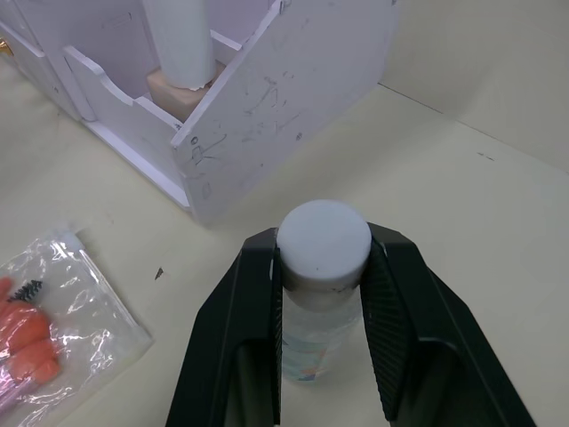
What is the distance between the spot at 88,23 and the white cap located at 323,258, measured point to point?
A: 10 centimeters
B: 20 centimeters
C: 39 centimeters
D: 5 centimeters
Answer:
B
When you look at this photo, can you tell me which of the two, the white cap located at 323,258 or the spot at 160,127, is positioned farther away from the camera that took it?
A: the spot at 160,127
B: the white cap located at 323,258
Answer:
A
depth of the spot at 322,127
A: 83 centimeters
B: 45 centimeters
C: 25 centimeters
Answer:
C
At what distance from the camera does the spot at 88,23 appear?
A: 37 centimeters
B: 19 centimeters
Answer:
B
With the spot at 334,247 as zero, what's the depth of the spot at 422,132?
A: 9 centimeters
B: 17 centimeters
Answer:
B
Could you estimate how far the spot at 251,207 is from the camera?
A: 13 centimeters
B: 52 centimeters
C: 21 centimeters
D: 33 centimeters
Answer:
C
